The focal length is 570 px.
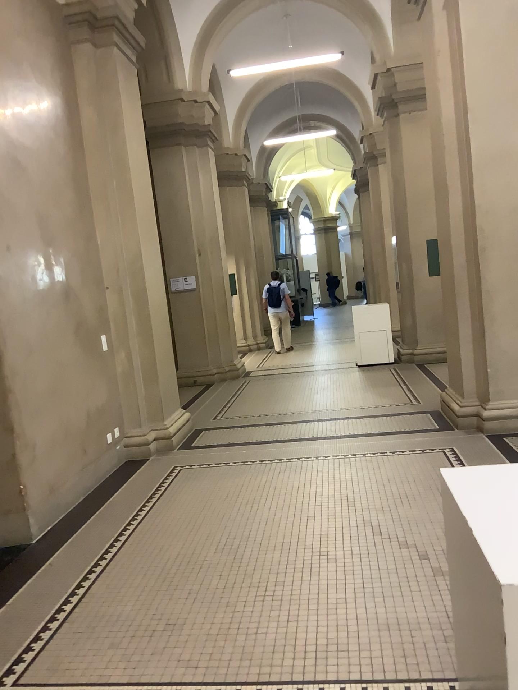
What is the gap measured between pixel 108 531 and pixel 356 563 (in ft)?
5.72

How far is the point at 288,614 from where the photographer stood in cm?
266

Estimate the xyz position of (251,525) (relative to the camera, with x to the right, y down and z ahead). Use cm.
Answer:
(-4, 121, 370)

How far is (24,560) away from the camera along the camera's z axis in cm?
356

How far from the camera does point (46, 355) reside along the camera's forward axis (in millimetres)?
4277

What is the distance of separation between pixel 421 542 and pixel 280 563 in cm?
79

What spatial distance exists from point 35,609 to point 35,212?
274 cm

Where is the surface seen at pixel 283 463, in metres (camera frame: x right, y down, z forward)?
(0.22, 1.07, 4.87)

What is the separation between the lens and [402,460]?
4.58 metres

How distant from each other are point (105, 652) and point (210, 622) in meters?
0.48

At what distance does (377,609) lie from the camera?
2.62 m

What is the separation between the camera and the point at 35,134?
14.6 feet

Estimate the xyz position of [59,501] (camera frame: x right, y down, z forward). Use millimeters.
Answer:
(-1488, 1230, 4305)

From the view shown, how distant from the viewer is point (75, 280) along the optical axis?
4.93 metres

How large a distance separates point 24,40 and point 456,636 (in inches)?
186

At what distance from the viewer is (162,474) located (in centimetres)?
493

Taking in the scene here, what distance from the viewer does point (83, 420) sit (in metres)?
4.81
